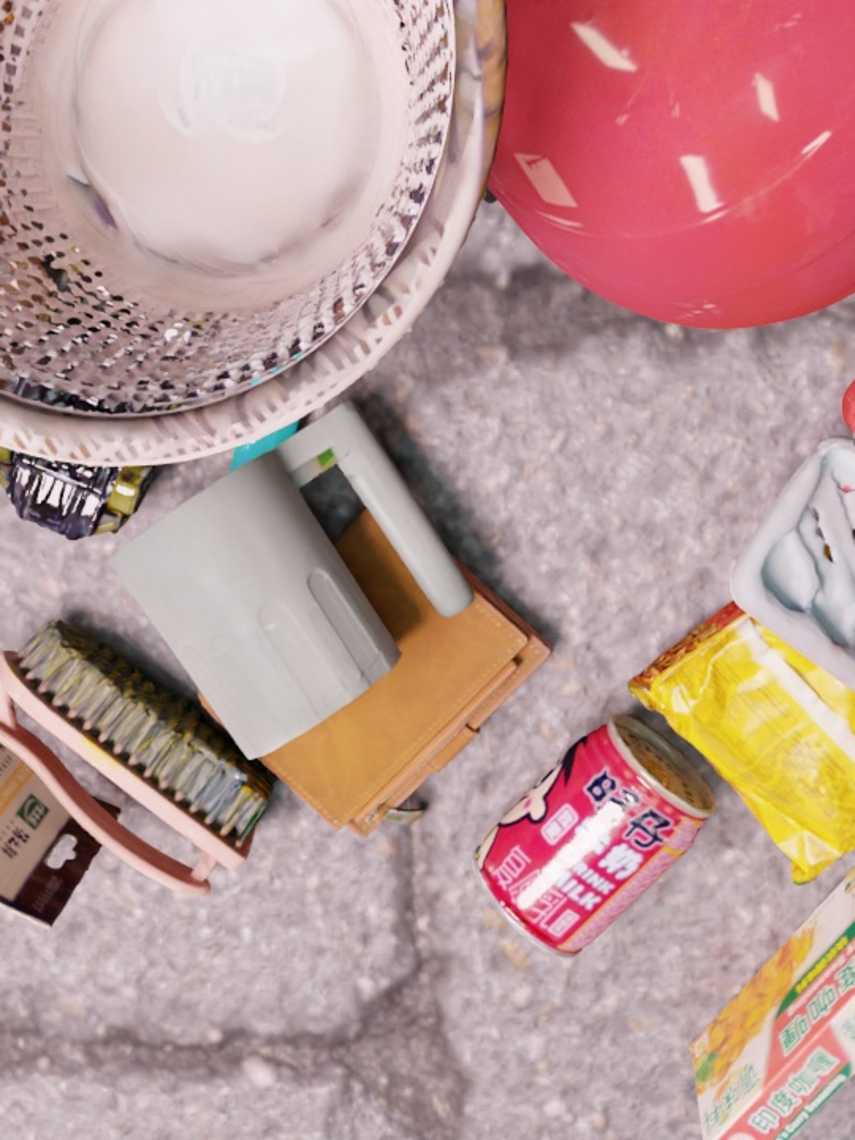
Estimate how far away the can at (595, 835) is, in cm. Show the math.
Edges: (508, 920), (678, 750)
Physical span ≈ 10.7 cm
Span in pixels = √((678 − 508)² + (920 − 750)²) = 240 px
Focal length ≈ 1450 px
Distance = focal length × physical span ÷ span in pixels = 1450 × 10.7 ÷ 240 = 64.6 cm
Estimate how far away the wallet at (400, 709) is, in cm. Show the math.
Edges: (469, 570), (279, 780)
Physical span ≈ 12.8 cm
Span in pixels = √((469 − 279)² + (780 − 570)²) = 283 px
Distance = focal length × physical span ÷ span in pixels = 1450 × 12.8 ÷ 283 = 65.6 cm
